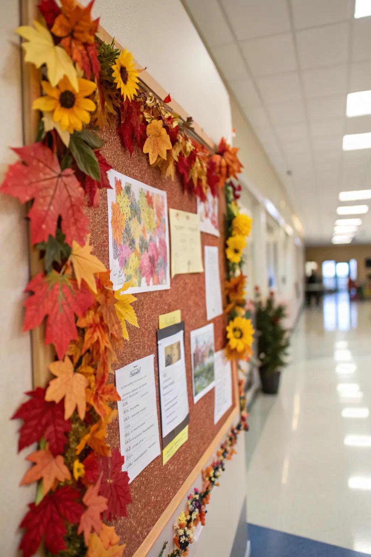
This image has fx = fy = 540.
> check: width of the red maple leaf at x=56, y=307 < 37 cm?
yes
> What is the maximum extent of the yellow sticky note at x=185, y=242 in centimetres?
18 cm
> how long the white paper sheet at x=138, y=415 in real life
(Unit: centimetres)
27 cm
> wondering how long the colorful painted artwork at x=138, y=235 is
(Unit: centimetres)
27 cm
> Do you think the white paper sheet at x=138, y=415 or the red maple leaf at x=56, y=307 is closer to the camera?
the red maple leaf
